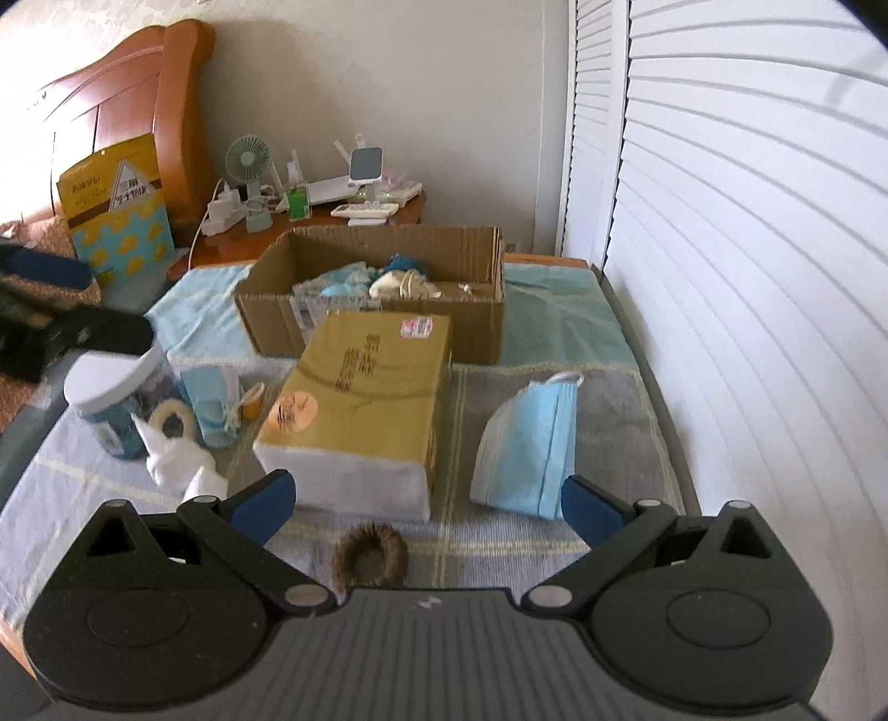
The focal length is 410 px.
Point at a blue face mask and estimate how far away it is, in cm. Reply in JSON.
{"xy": [528, 441], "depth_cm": 22.9}
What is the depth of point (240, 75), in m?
0.739
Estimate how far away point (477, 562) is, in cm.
20.9
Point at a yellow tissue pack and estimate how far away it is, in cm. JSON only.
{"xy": [112, 193], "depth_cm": 62.2}
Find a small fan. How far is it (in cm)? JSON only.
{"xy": [248, 158], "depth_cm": 70.4}
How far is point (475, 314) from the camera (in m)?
0.297
